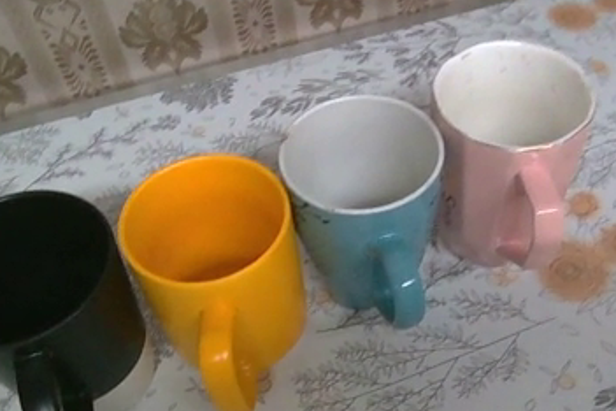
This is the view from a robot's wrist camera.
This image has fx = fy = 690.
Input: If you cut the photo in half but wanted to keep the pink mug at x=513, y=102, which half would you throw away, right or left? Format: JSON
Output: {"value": "left"}
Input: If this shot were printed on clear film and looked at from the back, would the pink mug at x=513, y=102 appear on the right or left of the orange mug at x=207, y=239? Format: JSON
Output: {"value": "left"}
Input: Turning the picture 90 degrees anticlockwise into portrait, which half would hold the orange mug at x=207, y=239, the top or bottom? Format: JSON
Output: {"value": "bottom"}
